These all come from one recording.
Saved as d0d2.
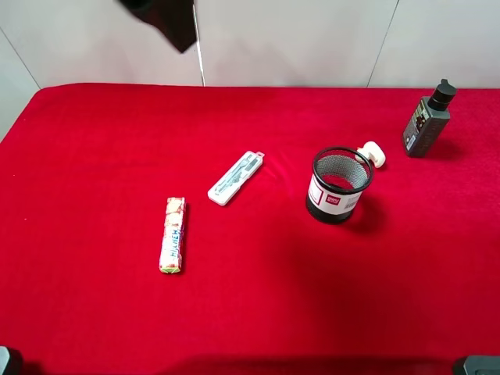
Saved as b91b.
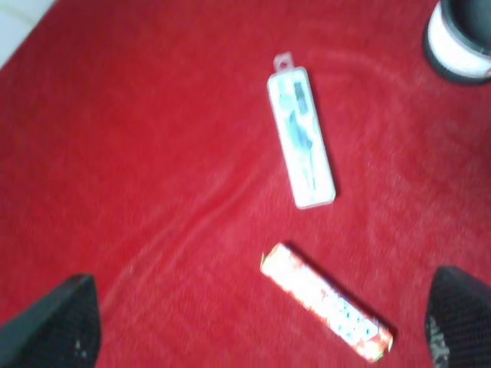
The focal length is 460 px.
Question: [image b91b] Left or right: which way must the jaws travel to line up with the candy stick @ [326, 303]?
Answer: right

